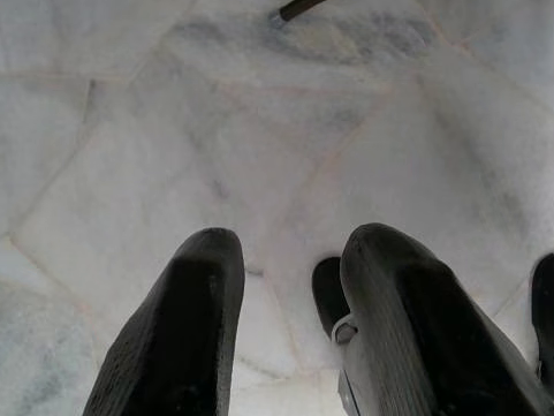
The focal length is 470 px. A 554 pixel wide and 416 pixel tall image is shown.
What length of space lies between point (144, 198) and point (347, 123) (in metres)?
0.32

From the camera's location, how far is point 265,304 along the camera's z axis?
0.67 m

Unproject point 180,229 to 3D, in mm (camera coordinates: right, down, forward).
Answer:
(-144, 33, 695)

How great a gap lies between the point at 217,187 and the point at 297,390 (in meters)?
0.31

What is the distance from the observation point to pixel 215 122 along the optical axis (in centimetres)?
70.5

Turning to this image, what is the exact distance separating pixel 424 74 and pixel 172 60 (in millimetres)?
378

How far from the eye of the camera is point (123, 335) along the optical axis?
0.217 feet

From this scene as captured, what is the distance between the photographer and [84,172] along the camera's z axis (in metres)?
0.72

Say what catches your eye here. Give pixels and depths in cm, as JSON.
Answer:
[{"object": "pale floor", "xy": [120, 110], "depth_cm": 72.5}]

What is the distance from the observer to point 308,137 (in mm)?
688

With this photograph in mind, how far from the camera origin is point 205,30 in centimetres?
72.2

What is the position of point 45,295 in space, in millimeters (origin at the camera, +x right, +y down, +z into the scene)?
(-356, 135, 707)

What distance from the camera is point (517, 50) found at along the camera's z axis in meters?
0.68

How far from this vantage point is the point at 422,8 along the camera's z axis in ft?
2.27

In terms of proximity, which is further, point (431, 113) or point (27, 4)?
point (27, 4)

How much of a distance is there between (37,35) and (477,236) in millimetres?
757

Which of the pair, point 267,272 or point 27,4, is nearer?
point 267,272
